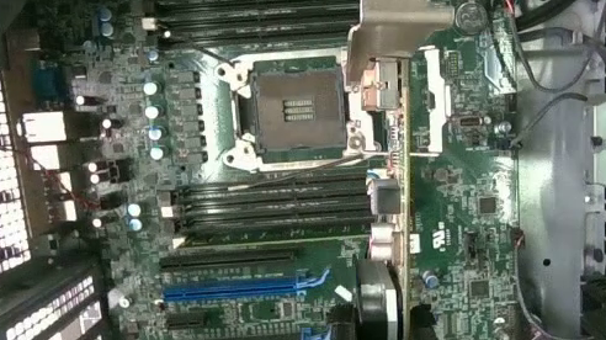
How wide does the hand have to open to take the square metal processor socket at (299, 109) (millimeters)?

roughly 56 mm

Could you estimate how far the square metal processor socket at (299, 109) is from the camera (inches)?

I'd estimate 12.4 in.

